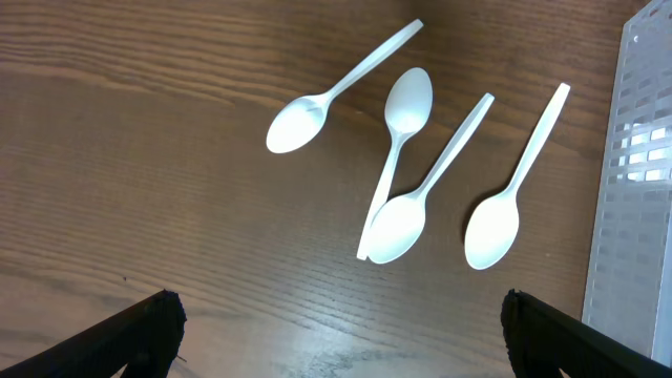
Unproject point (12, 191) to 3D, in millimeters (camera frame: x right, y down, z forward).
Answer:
(-314, 2, 325)

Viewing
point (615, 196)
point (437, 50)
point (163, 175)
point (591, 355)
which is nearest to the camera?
point (591, 355)

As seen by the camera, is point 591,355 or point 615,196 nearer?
point 591,355

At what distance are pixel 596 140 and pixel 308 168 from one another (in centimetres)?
23.9

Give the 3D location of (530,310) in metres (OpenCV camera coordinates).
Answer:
(0.046, 0.029, 0.081)

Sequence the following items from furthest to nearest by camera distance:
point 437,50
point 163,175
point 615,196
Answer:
point 163,175 → point 437,50 → point 615,196

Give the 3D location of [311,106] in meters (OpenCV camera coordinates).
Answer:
(-0.023, -0.071, 0.294)

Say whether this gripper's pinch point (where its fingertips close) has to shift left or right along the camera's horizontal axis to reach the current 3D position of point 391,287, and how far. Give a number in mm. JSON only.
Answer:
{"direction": "right", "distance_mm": 45}

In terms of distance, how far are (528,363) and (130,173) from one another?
1.107ft

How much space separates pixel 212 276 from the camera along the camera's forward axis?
302mm

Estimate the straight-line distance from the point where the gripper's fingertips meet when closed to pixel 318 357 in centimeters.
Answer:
22.4

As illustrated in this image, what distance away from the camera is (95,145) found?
1.044ft

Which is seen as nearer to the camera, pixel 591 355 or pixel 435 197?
pixel 591 355

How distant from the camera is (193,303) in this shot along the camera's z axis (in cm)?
30.3

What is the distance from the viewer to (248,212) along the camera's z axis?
30.1 cm

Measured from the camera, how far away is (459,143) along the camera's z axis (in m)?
0.284

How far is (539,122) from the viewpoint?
27.9 cm

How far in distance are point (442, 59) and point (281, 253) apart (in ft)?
0.710

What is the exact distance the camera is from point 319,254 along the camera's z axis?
29.3 cm

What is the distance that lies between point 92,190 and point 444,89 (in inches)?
13.09

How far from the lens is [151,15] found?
1.042ft

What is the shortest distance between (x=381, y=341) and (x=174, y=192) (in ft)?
0.736

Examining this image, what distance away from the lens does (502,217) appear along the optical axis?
0.898 ft

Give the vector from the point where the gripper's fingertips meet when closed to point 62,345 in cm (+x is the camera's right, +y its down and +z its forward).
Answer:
(-5.2, -0.4, -3.1)

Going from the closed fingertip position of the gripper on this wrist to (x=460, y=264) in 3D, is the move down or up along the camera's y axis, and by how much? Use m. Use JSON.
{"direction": "down", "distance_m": 0.028}

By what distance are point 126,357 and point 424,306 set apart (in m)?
0.247

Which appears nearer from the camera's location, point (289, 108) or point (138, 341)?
point (138, 341)
